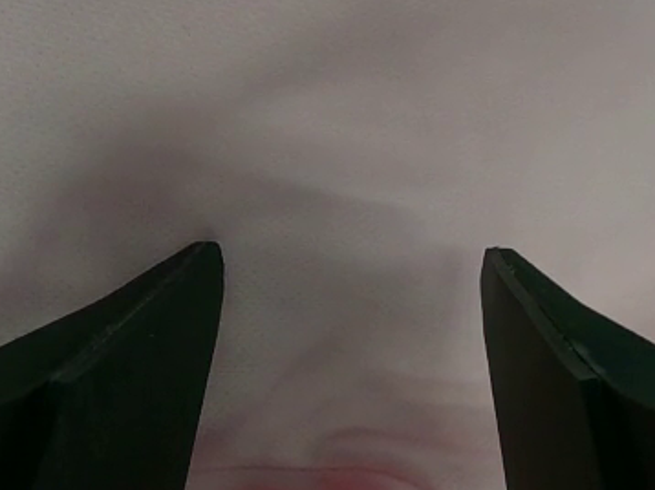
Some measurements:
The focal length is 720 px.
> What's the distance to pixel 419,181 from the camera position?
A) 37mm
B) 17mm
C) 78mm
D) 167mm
D)
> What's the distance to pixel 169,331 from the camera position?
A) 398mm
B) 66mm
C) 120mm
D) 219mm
C)
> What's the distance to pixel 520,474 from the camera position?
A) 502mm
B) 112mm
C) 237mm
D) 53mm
B)
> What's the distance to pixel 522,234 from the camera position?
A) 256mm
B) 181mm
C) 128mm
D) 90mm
B)
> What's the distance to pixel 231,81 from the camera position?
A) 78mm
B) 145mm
B)
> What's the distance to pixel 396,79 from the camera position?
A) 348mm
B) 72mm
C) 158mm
C)
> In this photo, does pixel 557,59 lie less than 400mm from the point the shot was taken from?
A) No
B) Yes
B)
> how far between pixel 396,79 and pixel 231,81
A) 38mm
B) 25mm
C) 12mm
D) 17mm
A)
